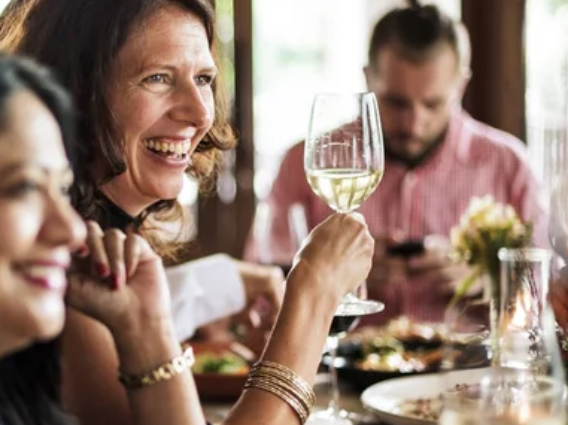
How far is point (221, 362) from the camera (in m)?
2.350
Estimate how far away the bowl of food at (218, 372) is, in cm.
233.0
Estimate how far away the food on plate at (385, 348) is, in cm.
248.0
